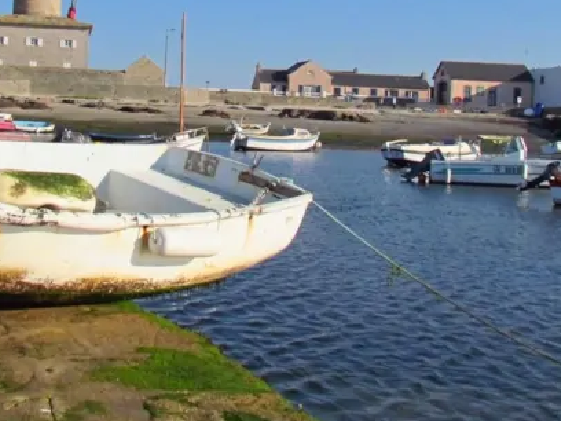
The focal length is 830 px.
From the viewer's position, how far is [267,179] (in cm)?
1047

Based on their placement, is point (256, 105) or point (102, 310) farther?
point (256, 105)

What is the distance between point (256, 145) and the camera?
153ft

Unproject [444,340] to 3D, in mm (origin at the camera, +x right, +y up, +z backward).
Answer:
(2042, -1604, -10839)

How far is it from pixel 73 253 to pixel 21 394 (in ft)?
6.22

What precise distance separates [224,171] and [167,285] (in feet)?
10.9

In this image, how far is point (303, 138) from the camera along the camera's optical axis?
164 ft

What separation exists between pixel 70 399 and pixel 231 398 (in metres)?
1.15

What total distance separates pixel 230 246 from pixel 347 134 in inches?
2189

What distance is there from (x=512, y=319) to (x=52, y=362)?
26.1ft

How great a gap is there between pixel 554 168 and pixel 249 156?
17.0 metres

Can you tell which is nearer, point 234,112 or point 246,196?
point 246,196

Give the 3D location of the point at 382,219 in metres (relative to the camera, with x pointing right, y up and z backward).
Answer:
(2.90, -0.21, -24.25)

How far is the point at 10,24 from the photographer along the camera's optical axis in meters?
65.3

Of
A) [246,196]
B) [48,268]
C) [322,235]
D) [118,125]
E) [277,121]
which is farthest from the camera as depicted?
[277,121]

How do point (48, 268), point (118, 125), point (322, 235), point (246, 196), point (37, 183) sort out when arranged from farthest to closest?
1. point (118, 125)
2. point (322, 235)
3. point (246, 196)
4. point (37, 183)
5. point (48, 268)

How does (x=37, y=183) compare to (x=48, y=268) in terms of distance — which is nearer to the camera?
(x=48, y=268)

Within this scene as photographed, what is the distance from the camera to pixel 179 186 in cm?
1104

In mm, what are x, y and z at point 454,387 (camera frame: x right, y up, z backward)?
(1772, -1795, -8950)

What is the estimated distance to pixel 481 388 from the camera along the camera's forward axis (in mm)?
8988

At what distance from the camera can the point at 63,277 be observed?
7.36 metres

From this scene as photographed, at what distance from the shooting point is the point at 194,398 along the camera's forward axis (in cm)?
591

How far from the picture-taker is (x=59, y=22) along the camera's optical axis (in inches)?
2583
